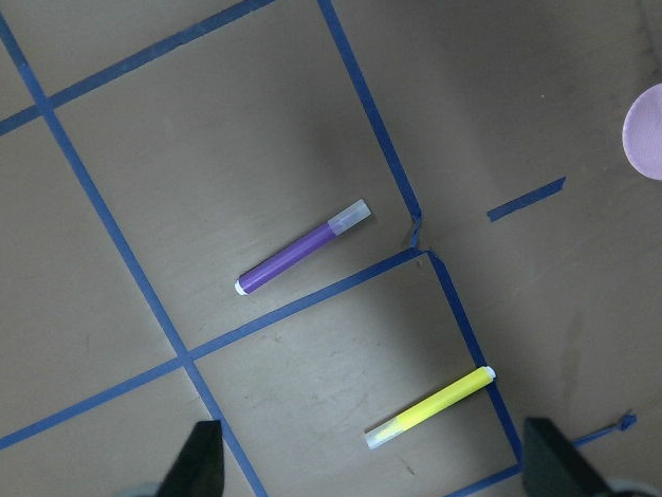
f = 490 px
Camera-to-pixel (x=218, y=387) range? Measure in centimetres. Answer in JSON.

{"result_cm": 44.6}

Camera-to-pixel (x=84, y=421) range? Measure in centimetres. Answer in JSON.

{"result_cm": 44.8}

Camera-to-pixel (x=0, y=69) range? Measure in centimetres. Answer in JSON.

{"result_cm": 39.3}

